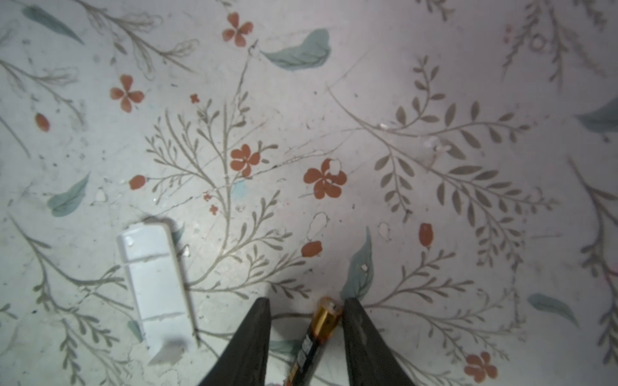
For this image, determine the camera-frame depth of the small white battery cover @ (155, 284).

It's roughly 0.097m from the lens.

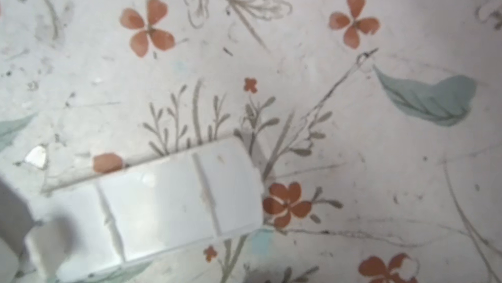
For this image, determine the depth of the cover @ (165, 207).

It's roughly 0.095m from the lens.

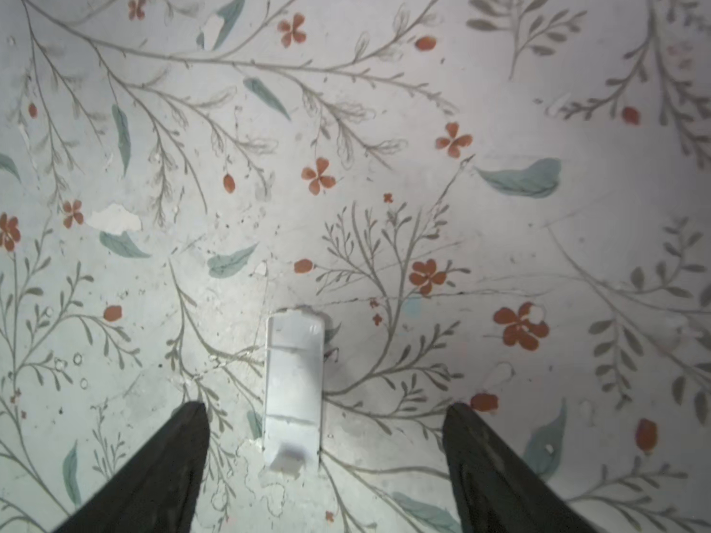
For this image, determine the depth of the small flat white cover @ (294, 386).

It's roughly 0.132m from the lens.

